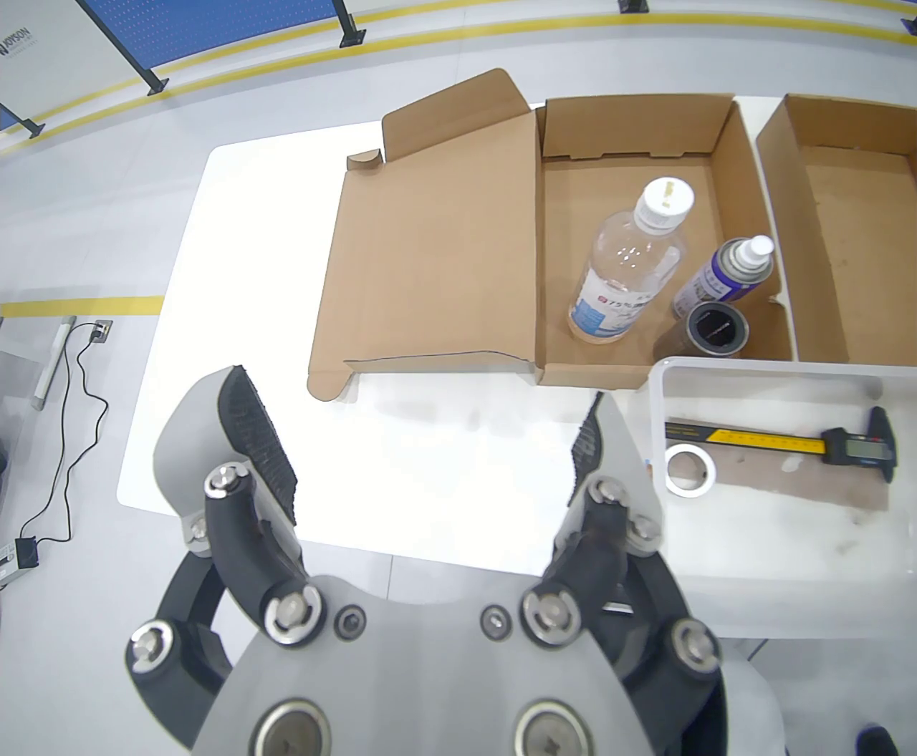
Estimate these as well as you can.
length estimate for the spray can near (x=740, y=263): 11 centimeters
